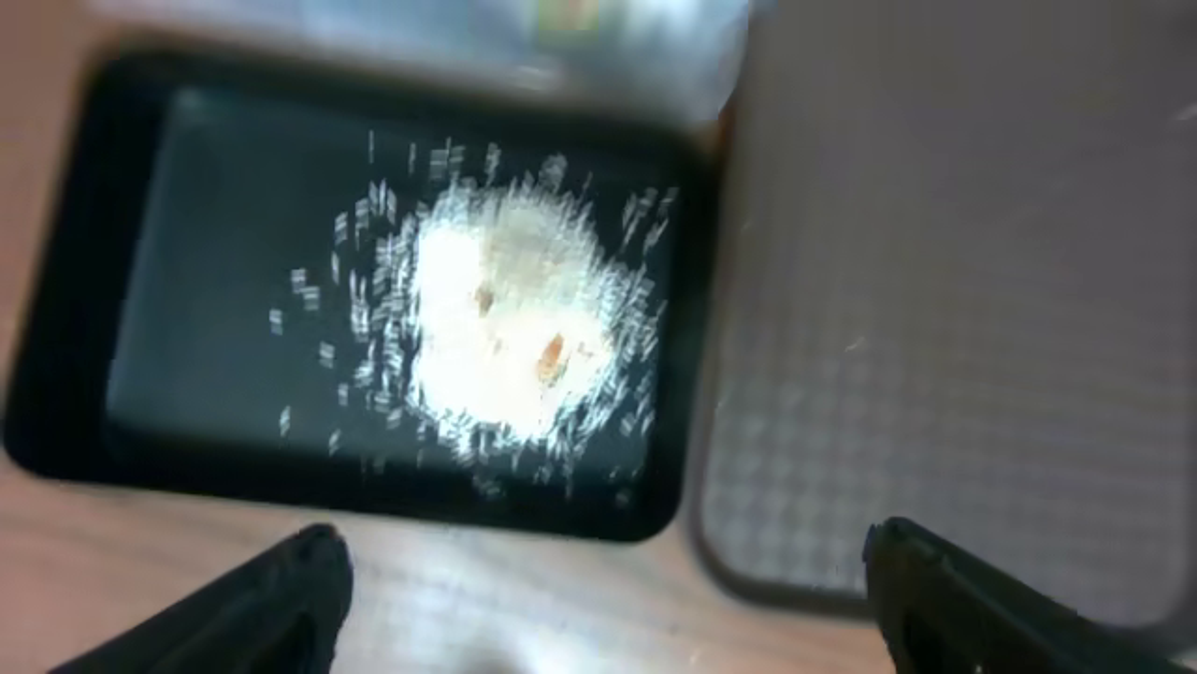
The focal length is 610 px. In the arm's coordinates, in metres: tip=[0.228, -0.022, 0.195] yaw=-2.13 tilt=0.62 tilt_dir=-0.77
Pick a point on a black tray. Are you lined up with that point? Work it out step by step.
Black tray: pixel (234, 146)
Where the gripper would land, going straight down: (540, 469)
Gap right in the image ~ -0.149 m
Gap up in the image ~ 0.151 m
Image right, in the arm's axes = (cos(yaw), sin(yaw)) = (cos(-2.13), sin(-2.13)) = (-0.531, -0.848)
Image up, in the arm's axes = (-sin(yaw), cos(yaw)) = (0.848, -0.531)
Move = gap right * image right + gap up * image up = -0.149 * (-0.531, -0.848) + 0.151 * (0.848, -0.531) = (0.207, 0.046) m
Goal = tip + move = (0.228, -0.022) + (0.207, 0.046) = (0.435, 0.024) m
Length of the move = sqrt(0.207**2 + 0.046**2) = 0.212 m
Lined up (within 0.02 m)? 0.212 >= 0.02, so no
